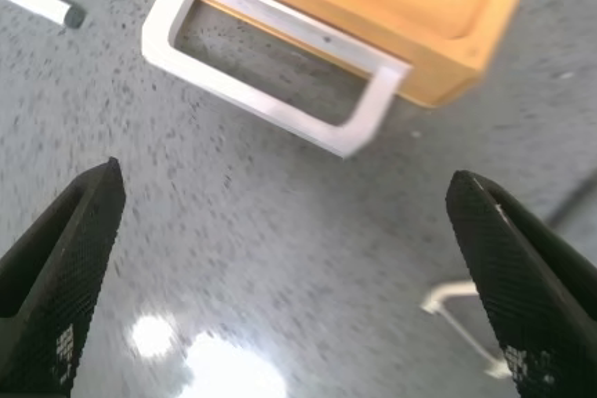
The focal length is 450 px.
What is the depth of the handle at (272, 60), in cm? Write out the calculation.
True size ~ 14.5 cm
Endpoints: (155, 3), (383, 115)
Apparent size = sqrt((383 - 155)**2 + (115 - 3)**2) = 254 px
Distance from the camera = focal length * true size / apparent size = 450 * 14.5 / 254 = 25.7 cm
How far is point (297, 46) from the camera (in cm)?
29.2
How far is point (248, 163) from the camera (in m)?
0.295
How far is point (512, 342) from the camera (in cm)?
9.4
